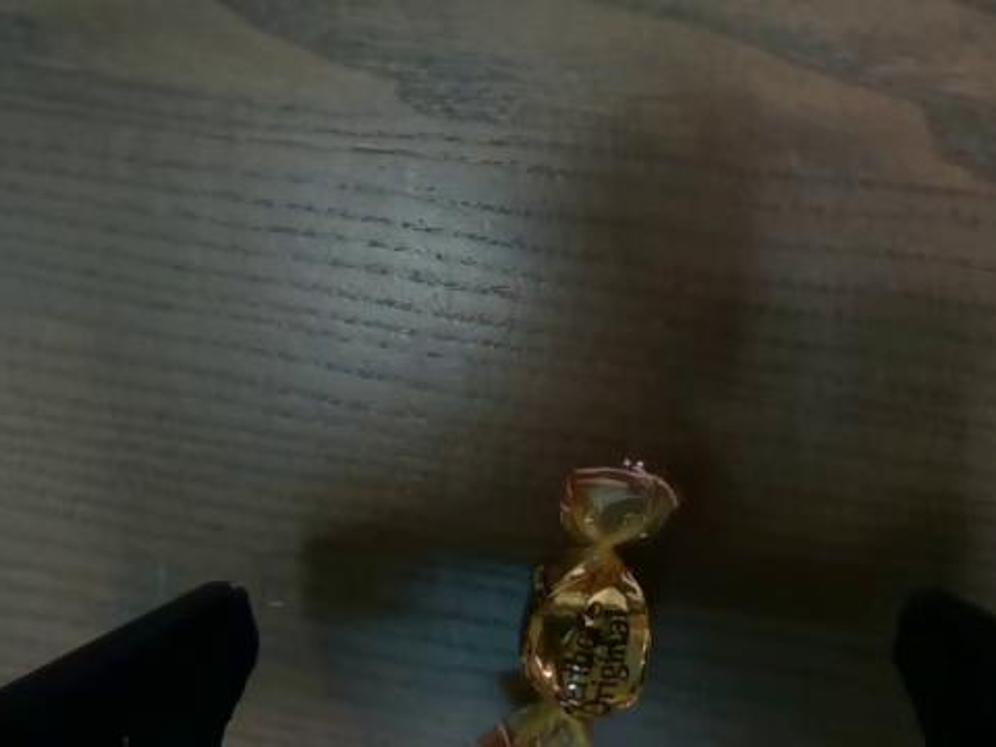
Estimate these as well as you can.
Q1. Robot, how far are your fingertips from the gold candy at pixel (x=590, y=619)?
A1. 0.006 m.

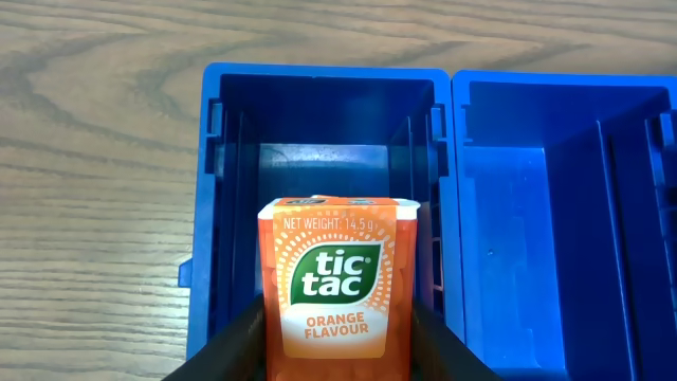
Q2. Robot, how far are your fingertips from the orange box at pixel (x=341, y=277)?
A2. 0.026 m.

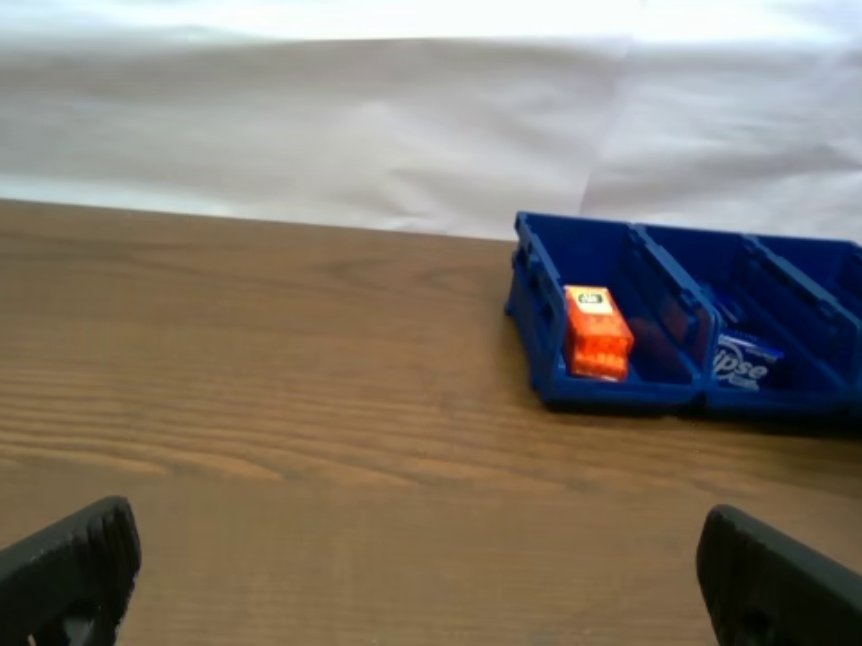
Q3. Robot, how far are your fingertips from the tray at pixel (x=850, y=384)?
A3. 0.401 m.

